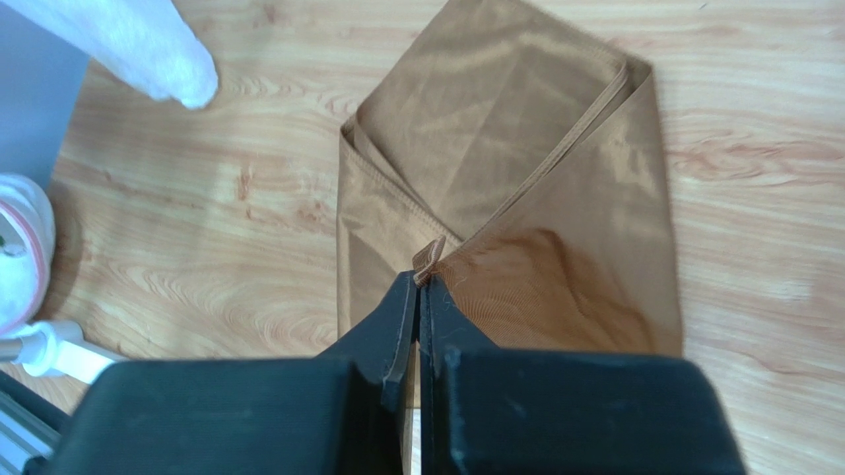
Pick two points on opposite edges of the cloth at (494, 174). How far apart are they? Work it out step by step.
Real span: about 24.0 cm
Endpoints: (340, 169), (666, 180)
Apparent span = sqrt((666 - 340)^2 + (180 - 169)^2) = 326 px
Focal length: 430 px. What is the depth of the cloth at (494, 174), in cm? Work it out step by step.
Depth = focal length * real span / apparent span = 430 * 24.0 / 326 = 31.7 cm
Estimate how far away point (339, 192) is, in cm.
35.9
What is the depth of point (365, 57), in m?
0.381
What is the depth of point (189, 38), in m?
0.412
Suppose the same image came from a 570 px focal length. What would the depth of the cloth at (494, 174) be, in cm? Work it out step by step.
Depth = focal length * real span / apparent span = 570 * 24.0 / 326 = 42.0 cm
